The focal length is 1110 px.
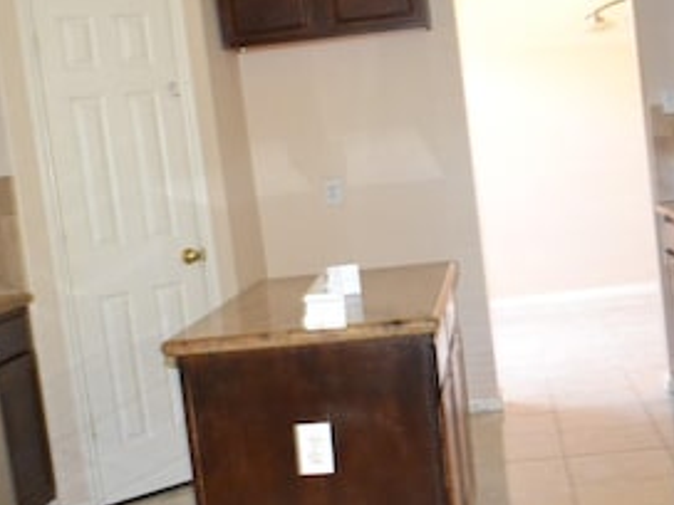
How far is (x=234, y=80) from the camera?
5161 mm

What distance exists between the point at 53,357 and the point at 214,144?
1.10 metres

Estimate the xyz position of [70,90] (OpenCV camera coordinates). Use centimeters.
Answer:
(-102, -62, 436)

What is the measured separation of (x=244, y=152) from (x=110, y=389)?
1.34 metres

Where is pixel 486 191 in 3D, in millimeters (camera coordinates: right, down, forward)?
(1081, -436, 7939)

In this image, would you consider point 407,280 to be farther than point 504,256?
No

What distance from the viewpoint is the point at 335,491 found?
2.72 meters

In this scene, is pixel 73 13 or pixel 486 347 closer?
pixel 73 13

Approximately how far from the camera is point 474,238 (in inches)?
209

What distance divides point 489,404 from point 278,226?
4.36 feet

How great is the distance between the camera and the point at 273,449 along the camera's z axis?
2713mm

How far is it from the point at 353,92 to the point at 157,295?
1.43 meters

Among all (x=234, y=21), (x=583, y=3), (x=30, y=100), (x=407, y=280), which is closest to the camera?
(x=407, y=280)

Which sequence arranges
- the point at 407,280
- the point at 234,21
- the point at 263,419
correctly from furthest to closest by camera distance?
the point at 234,21, the point at 407,280, the point at 263,419

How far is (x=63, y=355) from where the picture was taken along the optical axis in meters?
4.33

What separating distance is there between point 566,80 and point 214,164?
3.86 m

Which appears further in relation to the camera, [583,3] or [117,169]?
[583,3]

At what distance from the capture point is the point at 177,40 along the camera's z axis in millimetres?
4610

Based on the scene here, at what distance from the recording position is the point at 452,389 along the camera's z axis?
3.17 m

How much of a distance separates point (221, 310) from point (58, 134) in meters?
1.53

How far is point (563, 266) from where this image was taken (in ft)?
26.1

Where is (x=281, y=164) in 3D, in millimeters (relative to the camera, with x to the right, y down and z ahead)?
(-263, -420, 5350)

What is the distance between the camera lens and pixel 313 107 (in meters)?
5.31
